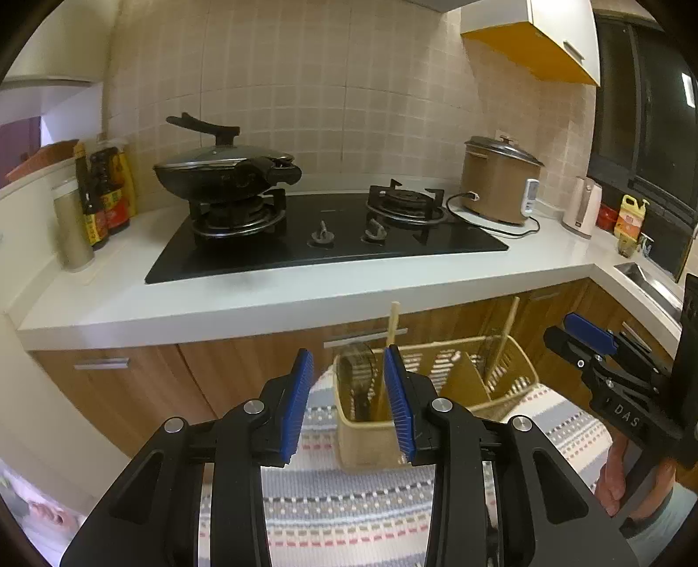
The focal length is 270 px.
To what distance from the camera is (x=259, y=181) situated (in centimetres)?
46.1

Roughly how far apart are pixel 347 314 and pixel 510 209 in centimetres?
64.2

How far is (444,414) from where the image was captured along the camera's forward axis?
6.8 centimetres

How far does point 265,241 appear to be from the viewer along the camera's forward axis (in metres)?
0.477

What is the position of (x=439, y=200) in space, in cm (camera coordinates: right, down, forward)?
(25.3, -23.4, 70.6)

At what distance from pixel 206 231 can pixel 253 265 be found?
190 mm

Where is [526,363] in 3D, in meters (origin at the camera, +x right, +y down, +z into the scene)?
(0.176, 0.078, 0.218)

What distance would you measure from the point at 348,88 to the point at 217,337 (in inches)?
31.64

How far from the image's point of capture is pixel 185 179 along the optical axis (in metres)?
0.388

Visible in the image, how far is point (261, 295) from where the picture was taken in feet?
1.134

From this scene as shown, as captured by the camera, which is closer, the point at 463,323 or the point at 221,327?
the point at 221,327

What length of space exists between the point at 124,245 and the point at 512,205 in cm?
104.4

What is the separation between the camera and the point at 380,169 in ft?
2.907

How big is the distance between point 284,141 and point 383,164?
34.8 centimetres

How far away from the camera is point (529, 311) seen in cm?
58.9

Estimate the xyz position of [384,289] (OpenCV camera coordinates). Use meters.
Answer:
(0.049, 0.009, 0.375)

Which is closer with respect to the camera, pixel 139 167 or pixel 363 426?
pixel 363 426

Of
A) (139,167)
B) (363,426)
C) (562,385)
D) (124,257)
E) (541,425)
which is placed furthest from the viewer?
(562,385)

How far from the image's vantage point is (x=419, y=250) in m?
0.484

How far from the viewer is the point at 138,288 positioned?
0.336m

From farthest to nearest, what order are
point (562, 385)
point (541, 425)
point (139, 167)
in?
point (562, 385)
point (139, 167)
point (541, 425)

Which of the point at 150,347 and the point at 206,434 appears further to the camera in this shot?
the point at 150,347

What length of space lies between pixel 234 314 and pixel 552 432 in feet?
1.602
